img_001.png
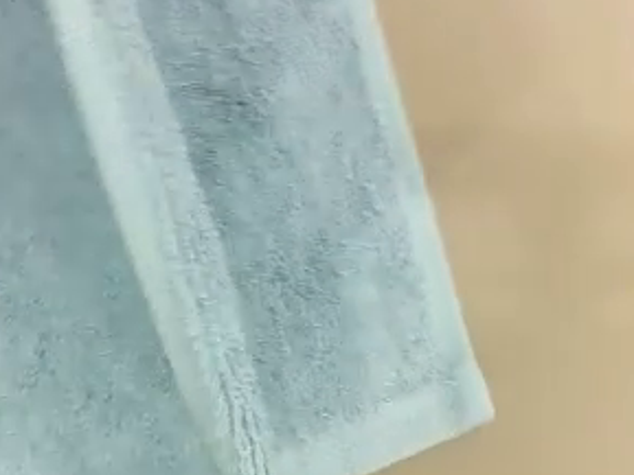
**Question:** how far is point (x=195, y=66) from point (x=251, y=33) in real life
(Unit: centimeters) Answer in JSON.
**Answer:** {"value_cm": 1.6}

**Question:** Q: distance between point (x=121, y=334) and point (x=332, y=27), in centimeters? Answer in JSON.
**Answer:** {"value_cm": 9.3}

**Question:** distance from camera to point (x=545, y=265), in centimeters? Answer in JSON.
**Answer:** {"value_cm": 21.9}

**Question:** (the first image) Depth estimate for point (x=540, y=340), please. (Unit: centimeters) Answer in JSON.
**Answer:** {"value_cm": 22.1}

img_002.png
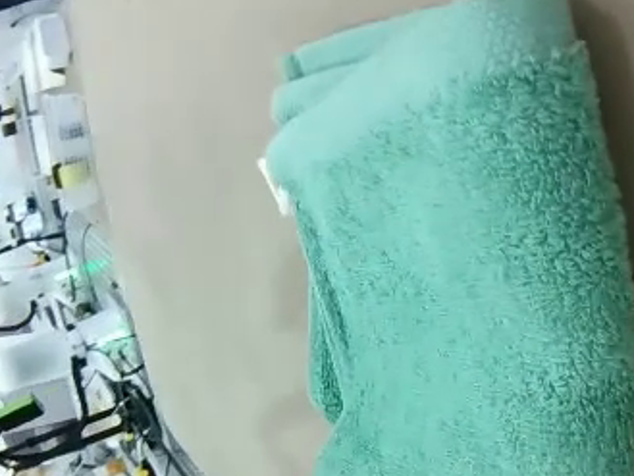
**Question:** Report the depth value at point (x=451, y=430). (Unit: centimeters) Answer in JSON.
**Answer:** {"value_cm": 21.1}

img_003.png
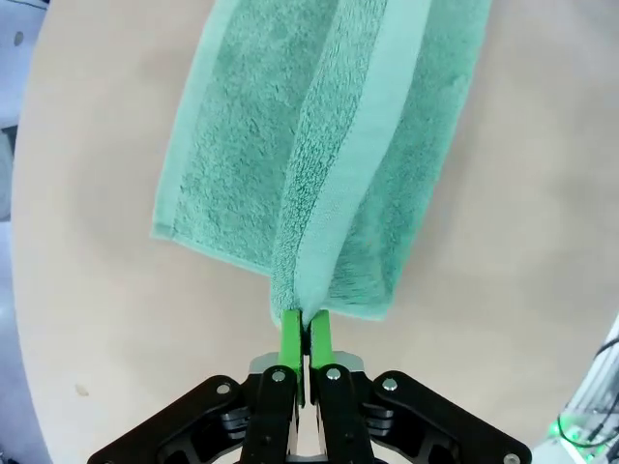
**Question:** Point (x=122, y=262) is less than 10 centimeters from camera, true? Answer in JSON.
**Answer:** {"value": false}

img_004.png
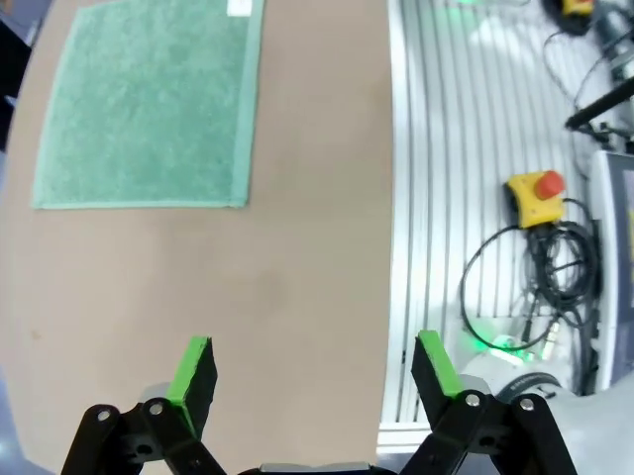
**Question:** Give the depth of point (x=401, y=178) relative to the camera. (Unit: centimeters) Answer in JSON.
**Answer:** {"value_cm": 53.6}

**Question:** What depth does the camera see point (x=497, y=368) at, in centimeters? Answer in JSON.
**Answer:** {"value_cm": 45.0}

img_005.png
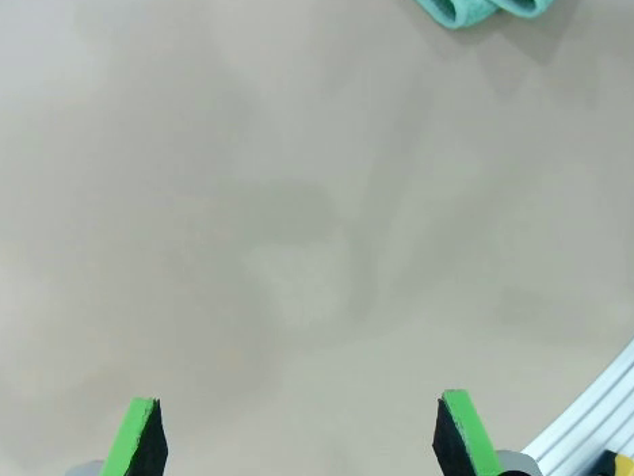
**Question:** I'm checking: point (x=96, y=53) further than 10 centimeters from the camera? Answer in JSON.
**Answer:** {"value": true}

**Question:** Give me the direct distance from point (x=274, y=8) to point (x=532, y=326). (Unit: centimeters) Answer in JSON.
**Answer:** {"value_cm": 26.1}

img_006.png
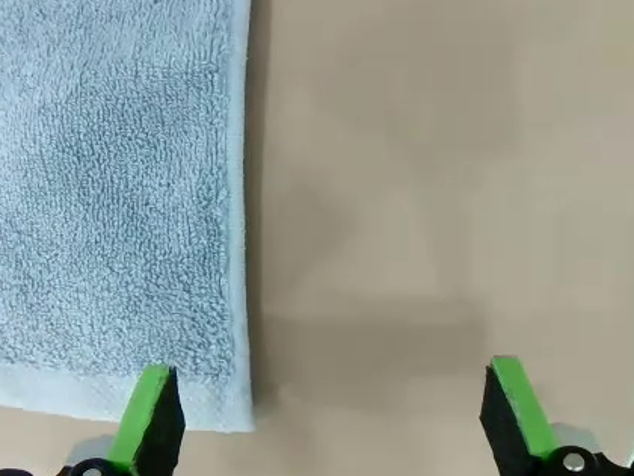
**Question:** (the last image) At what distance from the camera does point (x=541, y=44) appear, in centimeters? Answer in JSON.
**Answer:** {"value_cm": 14.5}

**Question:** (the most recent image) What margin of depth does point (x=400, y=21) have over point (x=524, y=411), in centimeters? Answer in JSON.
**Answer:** {"value_cm": 3.7}

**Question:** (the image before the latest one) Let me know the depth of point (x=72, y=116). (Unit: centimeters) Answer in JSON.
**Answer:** {"value_cm": 26.4}

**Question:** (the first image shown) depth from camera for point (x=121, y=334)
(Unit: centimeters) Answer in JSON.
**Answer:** {"value_cm": 19.1}

